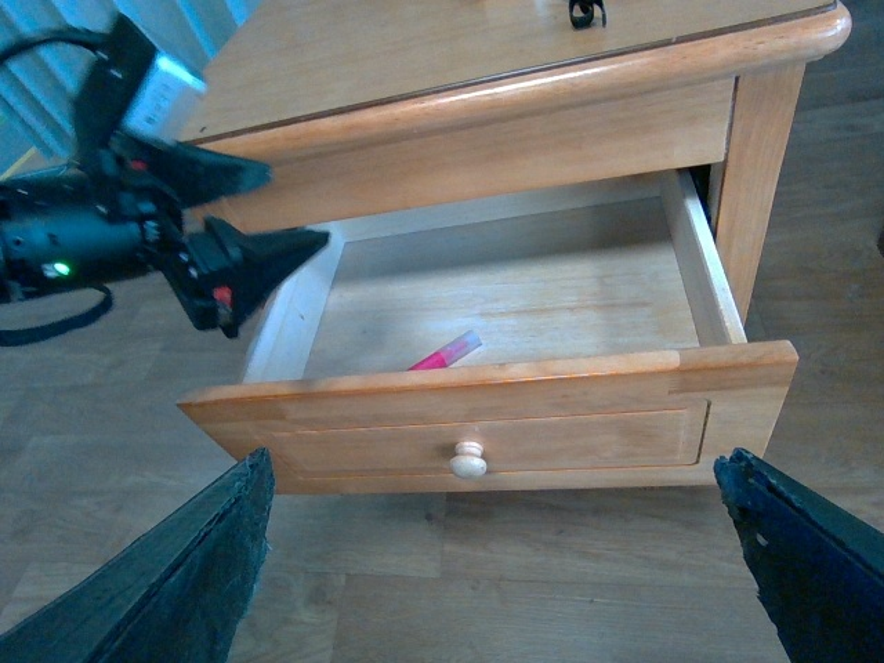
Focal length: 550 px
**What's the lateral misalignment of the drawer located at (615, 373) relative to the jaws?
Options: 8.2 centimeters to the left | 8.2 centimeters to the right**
8.2 centimeters to the right

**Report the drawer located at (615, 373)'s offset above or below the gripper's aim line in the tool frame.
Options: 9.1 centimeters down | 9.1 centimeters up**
9.1 centimeters down

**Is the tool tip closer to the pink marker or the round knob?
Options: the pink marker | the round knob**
the round knob

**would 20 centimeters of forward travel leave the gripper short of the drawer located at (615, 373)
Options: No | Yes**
No

